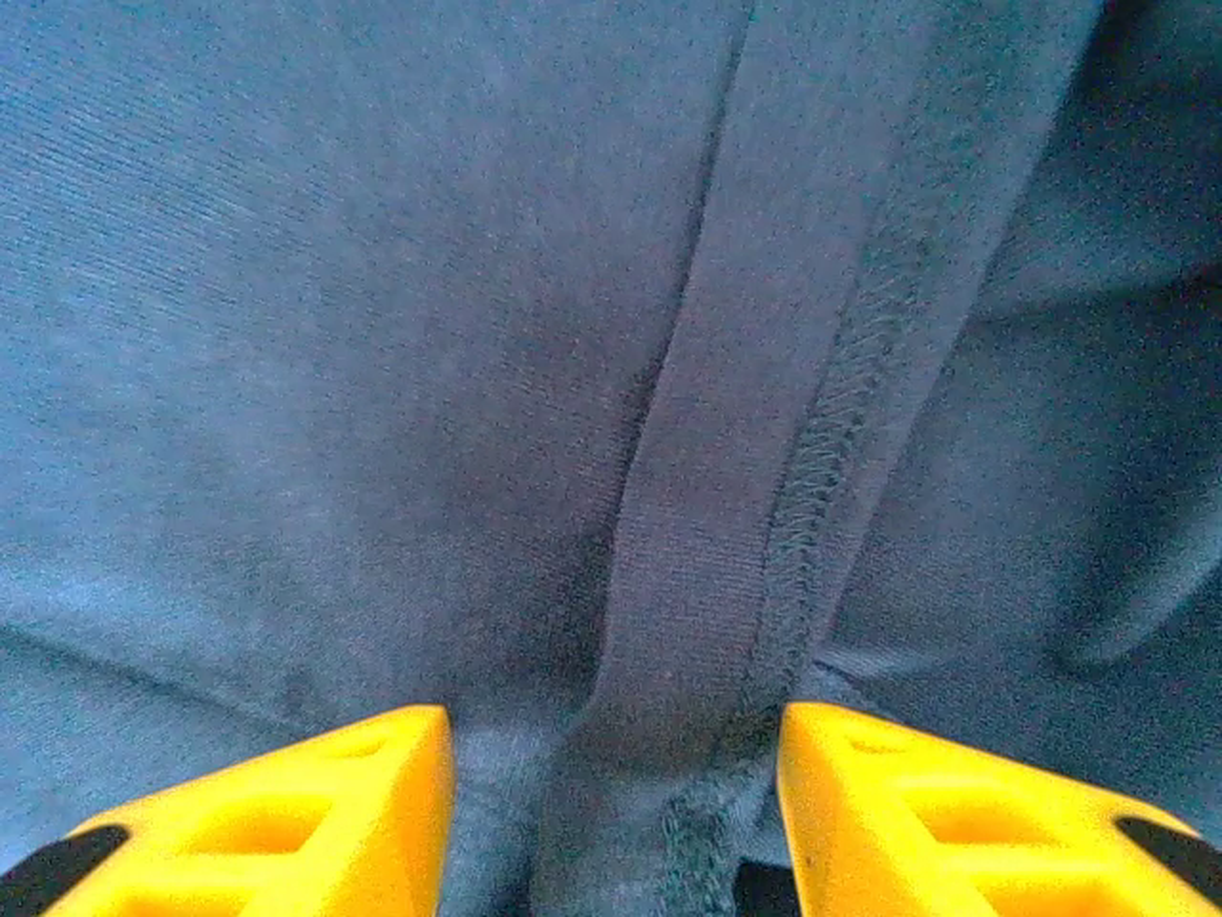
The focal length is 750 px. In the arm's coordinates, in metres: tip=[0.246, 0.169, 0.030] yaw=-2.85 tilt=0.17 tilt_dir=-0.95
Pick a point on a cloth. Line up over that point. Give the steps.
Cloth: pixel (608, 381)
Spot straight below the gripper: (615, 723)
Gap right in the picture ~ -0.001 m
Gap up in the picture ~ 0.044 m
Picture right, in the arm's axes = (cos(yaw), sin(yaw)) = (cos(-2.85), sin(-2.85)) = (-0.958, -0.287)
Picture up, in the arm's axes = (-sin(yaw), cos(yaw)) = (0.287, -0.958)
Move = gap right * picture right + gap up * picture up = -0.001 * (-0.958, -0.287) + 0.044 * (0.287, -0.958) = (0.014, -0.042) m
New position = tip + move = (0.246, 0.169) + (0.014, -0.042) = (0.260, 0.127) m
Length of the move = sqrt(0.014**2 + (-0.042)**2) = 0.044 m
Lined up to begin with (within 0.02 m)? 0.044 >= 0.02, so no
